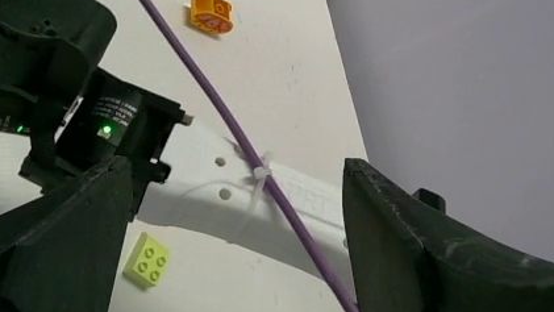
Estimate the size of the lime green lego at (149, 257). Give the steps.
Physical size ~ 4.4 cm
Endpoints: (137, 283), (157, 242)
Size in the image = sqrt((157 - 137)**2 + (283 - 242)**2) = 46 px
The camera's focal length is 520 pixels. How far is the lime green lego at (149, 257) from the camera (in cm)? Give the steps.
Depth = focal length * physical size / size in the image = 520 * 4.4 / 46 = 49.7 cm
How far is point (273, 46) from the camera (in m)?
0.833
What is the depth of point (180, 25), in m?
0.693
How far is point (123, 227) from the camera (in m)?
0.144
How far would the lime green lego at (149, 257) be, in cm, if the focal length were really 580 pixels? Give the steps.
Depth = focal length * physical size / size in the image = 580 * 4.4 / 46 = 55.5 cm
